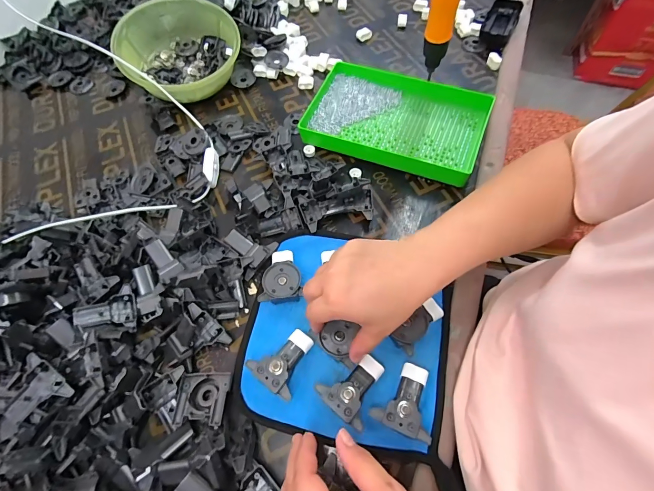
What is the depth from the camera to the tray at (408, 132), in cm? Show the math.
Edges: (315, 96), (481, 143)
True size across the line of sight ≈ 25.2 cm
Size in pixels = √((481 - 315)² + (143 - 96)²) = 173 px
Focal length ≈ 340 px
Depth = focal length · true size / size in pixels = 340 · 25.2 / 173 = 49.5 cm
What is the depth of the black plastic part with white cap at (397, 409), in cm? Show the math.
Edges: (408, 362), (408, 437)
True size across the line of sight ≈ 7.2 cm
Size in pixels = 437 - 362 = 75 px
Depth = focal length · true size / size in pixels = 340 · 7.2 / 75 = 32.6 cm
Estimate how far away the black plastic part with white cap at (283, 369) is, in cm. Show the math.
Edges: (309, 336), (264, 385)
True size across the line of sight ≈ 6.9 cm
Size in pixels = √((309 - 264)² + (385 - 336)²) = 67 px
Depth = focal length · true size / size in pixels = 340 · 6.9 / 67 = 35.0 cm
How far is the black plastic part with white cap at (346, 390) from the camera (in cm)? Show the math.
Edges: (381, 364), (334, 412)
True size across the line of sight ≈ 6.7 cm
Size in pixels = √((381 - 334)² + (412 - 364)²) = 67 px
Depth = focal length · true size / size in pixels = 340 · 6.7 / 67 = 34.0 cm
